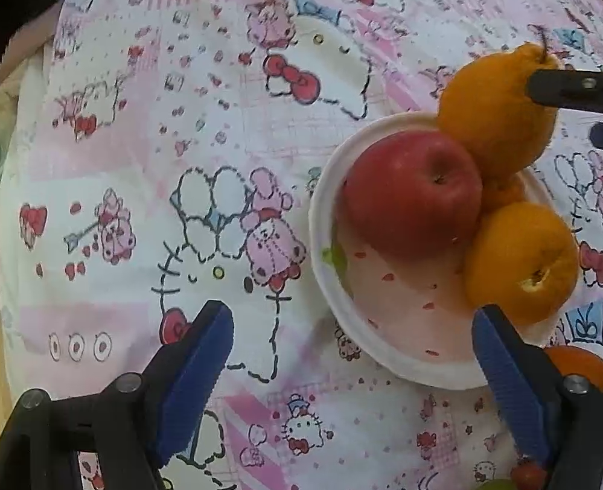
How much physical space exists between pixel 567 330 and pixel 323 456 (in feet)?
0.698

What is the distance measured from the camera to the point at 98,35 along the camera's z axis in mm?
264

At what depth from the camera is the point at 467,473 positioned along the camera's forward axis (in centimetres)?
20.4

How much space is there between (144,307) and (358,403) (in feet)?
0.473

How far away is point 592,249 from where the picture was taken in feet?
0.845

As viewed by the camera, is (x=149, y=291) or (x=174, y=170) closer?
(x=149, y=291)

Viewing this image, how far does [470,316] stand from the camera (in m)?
0.239

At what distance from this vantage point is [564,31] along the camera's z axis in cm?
32.8

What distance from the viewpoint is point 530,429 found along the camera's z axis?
6.5 cm

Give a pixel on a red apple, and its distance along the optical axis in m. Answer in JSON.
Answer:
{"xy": [413, 198], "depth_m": 0.192}

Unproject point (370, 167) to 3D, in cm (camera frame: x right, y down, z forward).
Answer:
(3.9, -4.5, 20.9)

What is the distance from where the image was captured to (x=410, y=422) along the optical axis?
21.3 cm

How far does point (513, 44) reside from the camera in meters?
0.315

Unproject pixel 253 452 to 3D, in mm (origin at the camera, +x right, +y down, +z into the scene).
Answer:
(-32, 124, 197)

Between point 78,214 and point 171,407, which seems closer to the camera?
point 171,407

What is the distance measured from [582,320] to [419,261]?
162 mm

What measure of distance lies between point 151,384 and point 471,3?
0.460 meters

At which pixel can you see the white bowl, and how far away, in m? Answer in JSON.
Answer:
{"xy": [329, 246], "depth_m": 0.226}

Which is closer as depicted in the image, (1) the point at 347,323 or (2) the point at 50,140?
(1) the point at 347,323
